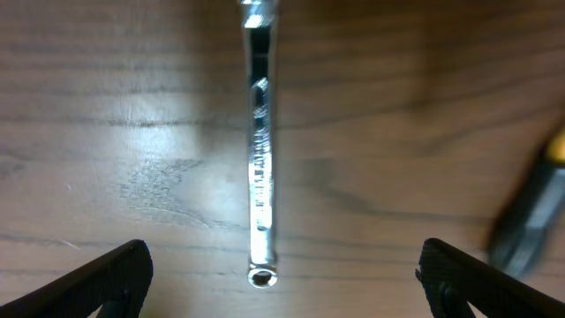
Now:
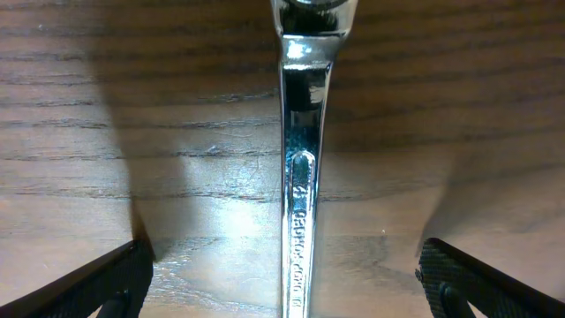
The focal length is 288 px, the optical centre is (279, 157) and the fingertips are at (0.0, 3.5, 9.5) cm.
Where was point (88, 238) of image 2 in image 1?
[106, 161]
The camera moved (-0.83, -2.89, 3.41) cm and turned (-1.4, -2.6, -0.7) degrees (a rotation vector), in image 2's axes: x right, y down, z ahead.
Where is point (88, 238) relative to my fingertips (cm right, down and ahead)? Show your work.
Same point in image 1: (106, 161)
Lens distortion: small
With the camera's turn undone = (106, 161) rotated by (1.4, 2.6, 0.7) degrees = (123, 152)
Shift in y = 152 − 238 = -86 px
Pixels from centre = 152 − 157 = -5 px
Depth = (focal length × move down − pixels from centre × move ahead) / shift = (288 × (-2.89) − (-5) × 3.41) / (-86) = (-832.32 − (-17.05)) / (-86) = -815.27 / (-86) = 9.5 cm
Right of the camera = (x − centre x) × depth / focal length = (88 − 279) × 9.5 / 288 = -6.3 cm
Down from the camera = (y − centre y) × depth / focal length = (238 − 157) × 9.5 / 288 = 2.7 cm
Offset = (right, down, depth) − fingertips = (-6.3, 2.7, 9.5) − (0.0, 3.5, 9.5) = (-6.3, -0.8, 0.0) cm
Between the fingers? no
